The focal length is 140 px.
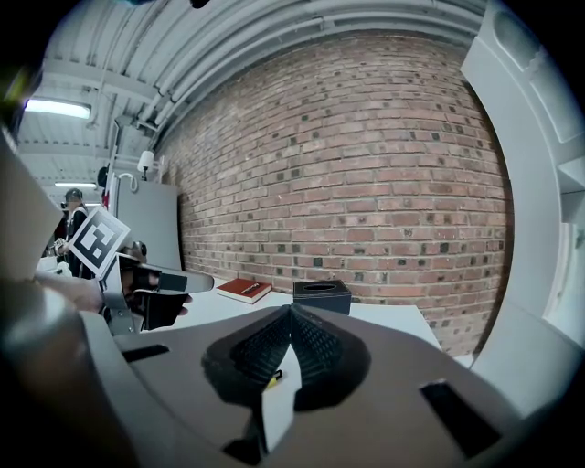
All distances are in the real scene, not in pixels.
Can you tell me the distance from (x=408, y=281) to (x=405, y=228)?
20.7cm

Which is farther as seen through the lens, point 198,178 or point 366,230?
point 198,178

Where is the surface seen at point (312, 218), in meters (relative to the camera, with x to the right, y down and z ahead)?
(0.082, -0.070, 0.584)

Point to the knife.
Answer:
(275, 376)

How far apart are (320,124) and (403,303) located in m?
0.86

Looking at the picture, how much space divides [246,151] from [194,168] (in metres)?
0.59

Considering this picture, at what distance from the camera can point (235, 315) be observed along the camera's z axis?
1.517 ft

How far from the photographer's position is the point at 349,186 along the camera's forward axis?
0.51 m

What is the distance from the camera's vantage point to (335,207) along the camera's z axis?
542mm

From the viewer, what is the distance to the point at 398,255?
455 millimetres

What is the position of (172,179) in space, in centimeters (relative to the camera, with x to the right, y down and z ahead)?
(-127.1, -59.0, 112.8)

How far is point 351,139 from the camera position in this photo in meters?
0.49

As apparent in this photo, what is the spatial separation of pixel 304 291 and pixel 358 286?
236 millimetres

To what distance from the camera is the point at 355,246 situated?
0.52 m

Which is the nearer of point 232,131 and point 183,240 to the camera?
point 232,131

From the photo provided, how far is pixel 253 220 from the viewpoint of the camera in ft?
2.32

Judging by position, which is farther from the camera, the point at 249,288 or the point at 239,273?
the point at 239,273

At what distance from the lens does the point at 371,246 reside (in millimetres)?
496
